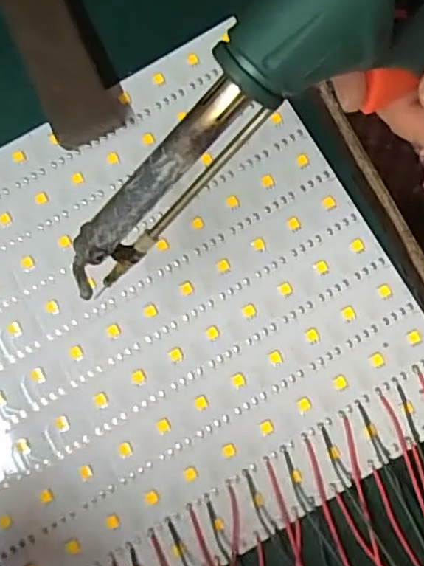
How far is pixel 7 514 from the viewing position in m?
0.268

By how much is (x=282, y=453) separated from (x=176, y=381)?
0.057 metres

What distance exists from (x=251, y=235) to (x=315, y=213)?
3.2 centimetres

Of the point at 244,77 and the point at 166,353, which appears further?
the point at 166,353

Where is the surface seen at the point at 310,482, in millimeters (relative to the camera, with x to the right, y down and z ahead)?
(44, 86, 262)

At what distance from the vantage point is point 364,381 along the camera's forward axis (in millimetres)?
260

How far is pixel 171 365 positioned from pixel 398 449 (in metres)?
0.107

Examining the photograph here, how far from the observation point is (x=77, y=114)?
270 mm

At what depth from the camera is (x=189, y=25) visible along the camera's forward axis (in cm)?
27.3

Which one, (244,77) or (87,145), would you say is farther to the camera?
(87,145)

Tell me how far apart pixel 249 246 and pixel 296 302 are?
3.4cm

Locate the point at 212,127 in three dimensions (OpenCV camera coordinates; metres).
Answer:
(0.000, -0.049, 0.175)

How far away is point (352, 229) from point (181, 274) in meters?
0.083

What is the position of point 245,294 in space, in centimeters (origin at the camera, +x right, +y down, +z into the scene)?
(1.6, 0.5, 26.6)

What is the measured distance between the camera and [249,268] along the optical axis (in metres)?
0.266

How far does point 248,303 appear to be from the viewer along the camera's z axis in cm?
26.6

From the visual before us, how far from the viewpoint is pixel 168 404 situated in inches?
10.57

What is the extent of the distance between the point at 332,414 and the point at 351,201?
0.318ft

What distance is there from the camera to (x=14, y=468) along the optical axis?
10.54 inches

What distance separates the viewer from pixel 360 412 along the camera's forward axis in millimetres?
260

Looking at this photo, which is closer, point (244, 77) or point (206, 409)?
point (244, 77)
